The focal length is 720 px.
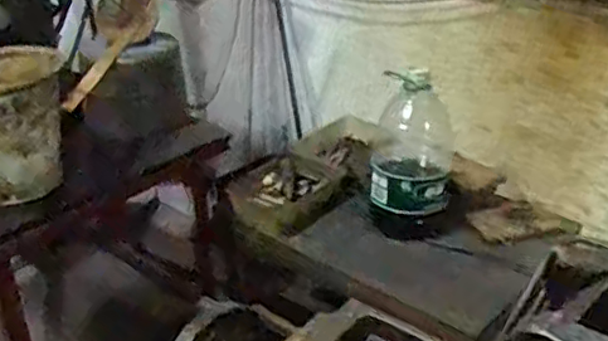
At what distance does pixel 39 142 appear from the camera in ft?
4.340

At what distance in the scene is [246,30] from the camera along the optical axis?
218.3 centimetres

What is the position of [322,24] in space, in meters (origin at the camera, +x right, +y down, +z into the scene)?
(0.054, -0.427, 2.105)

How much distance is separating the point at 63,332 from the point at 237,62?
0.943m

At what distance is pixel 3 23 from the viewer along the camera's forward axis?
1.515 metres

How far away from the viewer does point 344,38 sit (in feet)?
6.717

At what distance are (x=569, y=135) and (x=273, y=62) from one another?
0.896m

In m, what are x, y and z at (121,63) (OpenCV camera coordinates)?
(-0.382, -0.224, 1.479)

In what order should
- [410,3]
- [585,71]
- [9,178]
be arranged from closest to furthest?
[9,178]
[585,71]
[410,3]

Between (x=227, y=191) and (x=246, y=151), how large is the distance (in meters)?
0.521

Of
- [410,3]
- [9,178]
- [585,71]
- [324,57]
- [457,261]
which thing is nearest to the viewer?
[9,178]

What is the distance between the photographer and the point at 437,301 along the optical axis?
143.2cm

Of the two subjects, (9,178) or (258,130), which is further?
(258,130)

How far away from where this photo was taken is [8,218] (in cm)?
142.5

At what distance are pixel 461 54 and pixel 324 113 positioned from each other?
19.50 inches

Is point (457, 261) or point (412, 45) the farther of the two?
point (412, 45)

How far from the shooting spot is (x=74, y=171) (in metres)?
1.450

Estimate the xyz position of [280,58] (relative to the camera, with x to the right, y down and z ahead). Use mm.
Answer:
(-74, -345, 2206)

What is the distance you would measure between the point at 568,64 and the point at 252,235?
2.702 feet

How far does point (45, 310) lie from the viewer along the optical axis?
1.762 m

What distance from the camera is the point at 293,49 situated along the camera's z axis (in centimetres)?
217.1

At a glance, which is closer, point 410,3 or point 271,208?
point 271,208

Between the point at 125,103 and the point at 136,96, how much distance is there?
0.105 feet
